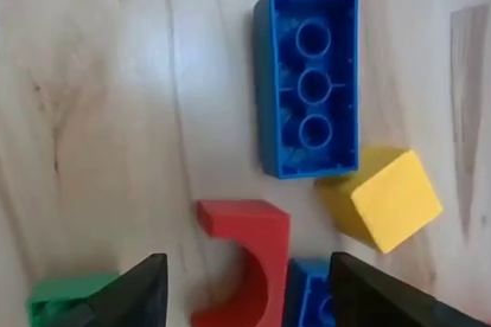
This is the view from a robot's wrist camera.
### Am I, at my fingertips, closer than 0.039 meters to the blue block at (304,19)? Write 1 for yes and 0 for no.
0

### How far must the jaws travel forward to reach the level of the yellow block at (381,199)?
0.037 meters

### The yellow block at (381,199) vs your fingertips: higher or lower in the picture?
higher

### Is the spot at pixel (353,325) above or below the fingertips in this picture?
below

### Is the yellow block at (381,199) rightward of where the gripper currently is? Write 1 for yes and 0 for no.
1

